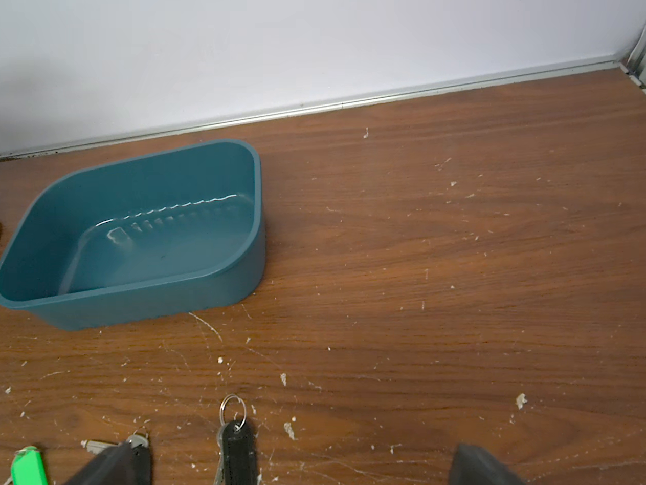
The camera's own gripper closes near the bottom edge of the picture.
What lateral offset separates the green tag from the gripper's fingertips?

Left 196 mm

Given the gripper's current pointing direction, how far ahead of the fingertips is the green tag?

111 mm

